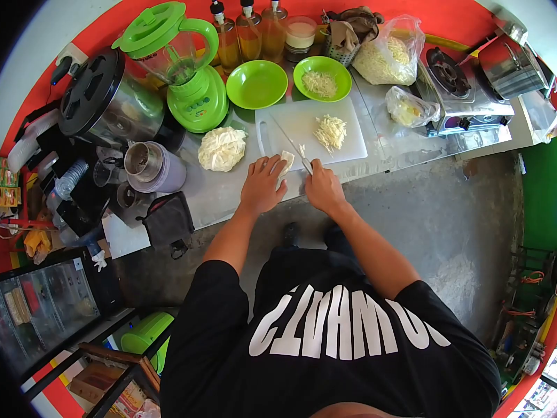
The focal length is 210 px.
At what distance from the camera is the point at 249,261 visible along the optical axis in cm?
132.5

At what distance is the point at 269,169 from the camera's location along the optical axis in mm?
547

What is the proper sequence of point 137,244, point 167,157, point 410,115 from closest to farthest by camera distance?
point 167,157 → point 410,115 → point 137,244

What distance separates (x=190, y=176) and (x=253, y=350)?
1.765 feet

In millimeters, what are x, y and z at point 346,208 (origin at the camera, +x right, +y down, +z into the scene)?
(139, -1, 426)

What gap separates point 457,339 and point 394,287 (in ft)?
0.556

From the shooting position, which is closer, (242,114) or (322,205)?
(322,205)

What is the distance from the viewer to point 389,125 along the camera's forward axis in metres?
0.603

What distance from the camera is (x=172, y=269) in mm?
1412

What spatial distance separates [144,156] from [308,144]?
0.439 m

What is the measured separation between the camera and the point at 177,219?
1.844ft

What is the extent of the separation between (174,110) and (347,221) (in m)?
0.537

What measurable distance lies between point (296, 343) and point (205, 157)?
1.573 feet

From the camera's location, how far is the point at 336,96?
557 millimetres

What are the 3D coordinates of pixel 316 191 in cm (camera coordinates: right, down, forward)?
(8.3, -3.8, 46.4)

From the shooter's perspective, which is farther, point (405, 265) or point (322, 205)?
point (322, 205)

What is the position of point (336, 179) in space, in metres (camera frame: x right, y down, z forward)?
(0.134, -0.067, 0.477)

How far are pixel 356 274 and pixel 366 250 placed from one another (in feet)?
0.282

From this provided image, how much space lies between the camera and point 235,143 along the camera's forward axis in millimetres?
534

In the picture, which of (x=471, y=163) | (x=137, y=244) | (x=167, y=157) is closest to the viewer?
(x=167, y=157)

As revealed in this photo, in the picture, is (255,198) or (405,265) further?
(255,198)

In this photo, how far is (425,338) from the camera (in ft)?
0.603

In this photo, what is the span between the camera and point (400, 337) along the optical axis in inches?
7.81
